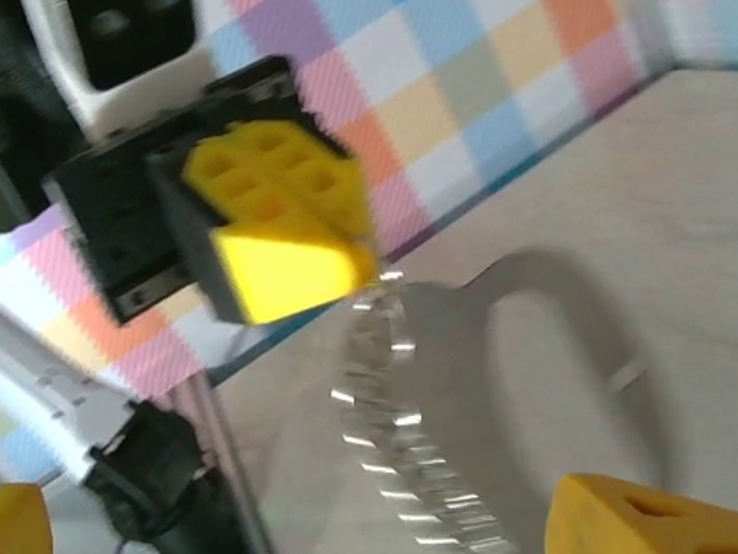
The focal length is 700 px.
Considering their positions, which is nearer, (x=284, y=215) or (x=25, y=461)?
(x=284, y=215)

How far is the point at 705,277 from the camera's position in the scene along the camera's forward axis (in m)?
0.586

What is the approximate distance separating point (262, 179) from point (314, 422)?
505 mm

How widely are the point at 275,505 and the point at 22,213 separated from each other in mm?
379

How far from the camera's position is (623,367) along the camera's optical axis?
0.547m

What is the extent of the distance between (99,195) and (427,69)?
0.706 m

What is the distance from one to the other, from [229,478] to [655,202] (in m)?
0.489

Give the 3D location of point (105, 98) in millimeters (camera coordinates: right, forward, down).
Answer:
(-83, 209, -56)

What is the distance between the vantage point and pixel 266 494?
618 millimetres

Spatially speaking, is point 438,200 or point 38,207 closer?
point 38,207

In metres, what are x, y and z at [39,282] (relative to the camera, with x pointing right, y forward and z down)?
(-0.377, 0.759, 0.007)

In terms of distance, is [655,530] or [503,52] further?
[503,52]

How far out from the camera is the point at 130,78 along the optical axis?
0.681 ft

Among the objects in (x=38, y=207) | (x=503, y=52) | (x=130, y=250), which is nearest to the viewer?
(x=130, y=250)

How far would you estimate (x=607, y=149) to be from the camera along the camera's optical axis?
2.733 feet

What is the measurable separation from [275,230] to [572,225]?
60.0 cm

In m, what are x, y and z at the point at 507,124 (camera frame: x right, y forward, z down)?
(0.177, 0.924, -0.198)

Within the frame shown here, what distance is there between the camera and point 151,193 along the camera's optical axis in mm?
222

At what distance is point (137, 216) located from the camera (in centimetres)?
22.1

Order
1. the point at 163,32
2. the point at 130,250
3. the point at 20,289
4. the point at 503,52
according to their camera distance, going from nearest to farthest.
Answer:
the point at 163,32
the point at 130,250
the point at 20,289
the point at 503,52

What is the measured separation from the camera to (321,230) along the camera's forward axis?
18.5 cm

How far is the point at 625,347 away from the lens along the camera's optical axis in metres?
0.563

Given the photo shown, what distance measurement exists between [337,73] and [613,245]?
0.365 metres
